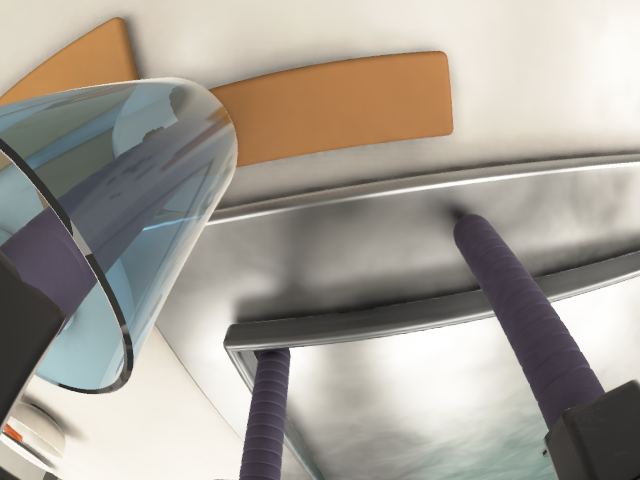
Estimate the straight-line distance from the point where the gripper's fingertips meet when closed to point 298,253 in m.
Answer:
0.010

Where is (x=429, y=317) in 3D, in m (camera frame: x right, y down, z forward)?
(0.051, 0.036, 0.146)

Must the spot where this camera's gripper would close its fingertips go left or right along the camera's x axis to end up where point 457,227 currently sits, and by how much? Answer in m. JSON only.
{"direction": "right", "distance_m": 0.057}

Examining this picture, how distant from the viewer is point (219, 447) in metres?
0.292

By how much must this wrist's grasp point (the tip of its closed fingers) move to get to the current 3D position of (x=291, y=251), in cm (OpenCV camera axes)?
(-1.1, 0.2, 0.6)

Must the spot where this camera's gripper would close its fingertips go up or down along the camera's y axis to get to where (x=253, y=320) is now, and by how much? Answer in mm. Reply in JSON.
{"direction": "down", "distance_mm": 40}

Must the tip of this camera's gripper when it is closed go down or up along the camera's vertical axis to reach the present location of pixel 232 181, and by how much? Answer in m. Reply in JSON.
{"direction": "up", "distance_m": 0.030}

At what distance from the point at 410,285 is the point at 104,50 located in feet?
0.582

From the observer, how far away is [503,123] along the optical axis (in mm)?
124

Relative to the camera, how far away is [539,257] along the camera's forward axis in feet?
0.476

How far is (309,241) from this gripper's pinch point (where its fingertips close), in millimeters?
5

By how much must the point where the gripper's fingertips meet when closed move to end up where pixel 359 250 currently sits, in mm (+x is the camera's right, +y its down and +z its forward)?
(19, 1, 5)

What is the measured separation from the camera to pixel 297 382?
19.8cm

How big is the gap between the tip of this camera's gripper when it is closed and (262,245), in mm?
24

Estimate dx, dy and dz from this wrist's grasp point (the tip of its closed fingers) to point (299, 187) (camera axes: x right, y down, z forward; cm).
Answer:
(-0.7, -2.6, 0.3)

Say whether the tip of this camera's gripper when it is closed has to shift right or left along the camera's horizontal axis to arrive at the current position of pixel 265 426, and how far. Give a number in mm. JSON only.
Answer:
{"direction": "left", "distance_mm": 21}

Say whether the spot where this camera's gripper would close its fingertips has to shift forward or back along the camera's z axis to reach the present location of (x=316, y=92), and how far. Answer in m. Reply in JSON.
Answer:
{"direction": "back", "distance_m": 0.027}

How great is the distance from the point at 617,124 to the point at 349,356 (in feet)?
0.663

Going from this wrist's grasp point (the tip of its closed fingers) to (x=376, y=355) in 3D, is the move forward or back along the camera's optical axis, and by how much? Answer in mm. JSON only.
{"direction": "forward", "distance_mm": 41}
